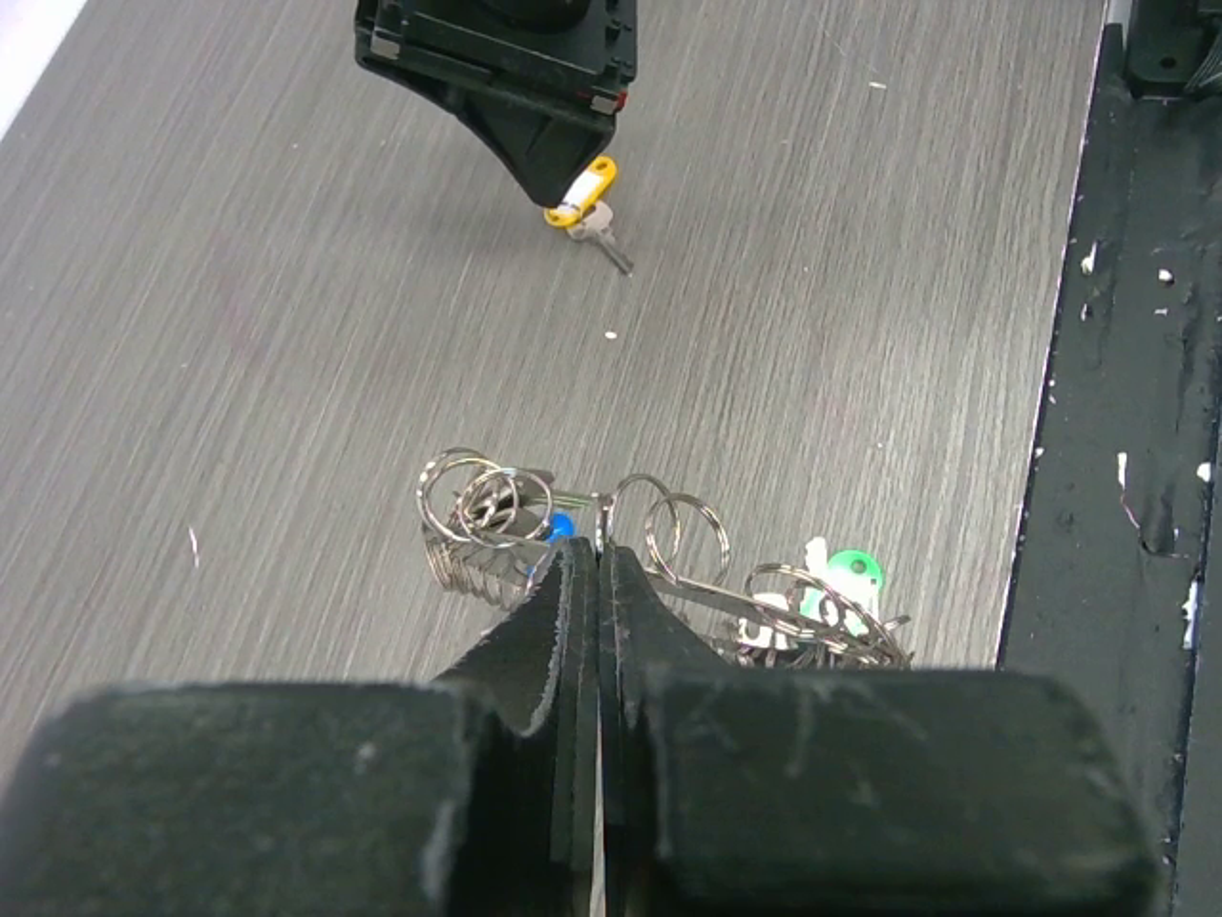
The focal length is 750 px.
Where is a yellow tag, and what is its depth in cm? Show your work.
Position in the image: (569, 218)
Endpoints: (553, 225), (612, 163)
Span in the image = sqrt((612 - 553)**2 + (225 - 163)**2) = 86 px
True span ~ 4.6 cm
Distance = focal length * true span / span in the image = 750 * 4.6 / 86 = 40.1 cm
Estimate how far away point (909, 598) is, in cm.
29.1
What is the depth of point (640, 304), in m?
0.365
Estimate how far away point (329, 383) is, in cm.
39.6
